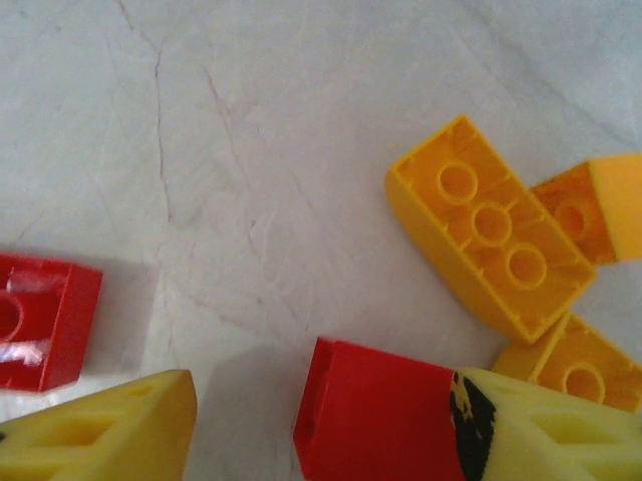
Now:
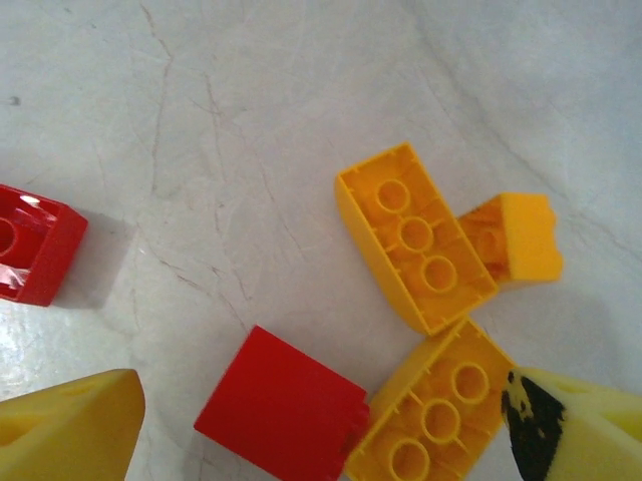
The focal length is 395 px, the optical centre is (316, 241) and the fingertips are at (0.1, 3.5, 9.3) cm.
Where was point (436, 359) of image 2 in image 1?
[544, 366]
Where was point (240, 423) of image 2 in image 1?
out of view
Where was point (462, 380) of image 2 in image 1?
[574, 386]
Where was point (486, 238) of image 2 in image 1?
[566, 214]
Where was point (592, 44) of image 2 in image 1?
out of view
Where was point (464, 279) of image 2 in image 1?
[556, 267]
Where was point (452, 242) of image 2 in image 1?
[535, 226]
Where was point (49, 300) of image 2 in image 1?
[77, 372]
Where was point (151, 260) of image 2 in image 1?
[185, 302]
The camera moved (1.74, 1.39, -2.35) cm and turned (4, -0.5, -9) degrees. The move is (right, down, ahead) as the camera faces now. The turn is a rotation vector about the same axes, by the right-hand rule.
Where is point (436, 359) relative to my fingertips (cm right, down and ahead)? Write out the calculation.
In image 1: (544, 366)
Lens distortion: small
With the camera's turn undone = (544, 366) rotated by (-4, 0.5, 9) degrees = (530, 434)
Shift in x = 530 − 436 = 94 px
Pixels from centre = 530 − 316 = 214 px
Depth = (focal length × move right − pixels from centre × move ahead) / shift = (395 × 1.74 − 214 × (-2.35)) / 94 = (687.3 − (-502.9)) / 94 = 1190.2 / 94 = 12.7 cm
Right of the camera = (x − centre x) × depth / focal length = (436 − 316) × 12.7 / 395 = 3.9 cm
Down from the camera = (y − centre y) × depth / focal length = (359 − 241) × 12.7 / 395 = 3.8 cm
From the fingertips = (right, down, depth) − fingertips = (3.9, 3.8, 12.7) − (0.1, 3.5, 9.3) = (3.8, 0.3, 3.4) cm
Between the fingers? no
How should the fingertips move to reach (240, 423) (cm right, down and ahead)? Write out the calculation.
In image 1: out of view, so can't triangulate
Depth ≈ 10.4 cm
Right of the camera = (x − centre x) × depth / focal length = (240 − 316) × 10.4 / 395 = -2.0 cm
Down from the camera = (y − centre y) × depth / focal length = (423 − 241) × 10.4 / 395 = 4.8 cm
From the fingertips = (right, down, depth) − fingertips = (-2.0, 4.8, 10.4) − (0.1, 3.5, 9.3) = (-2.1, 1.3, 1.1) cm
Between the fingers? maybe
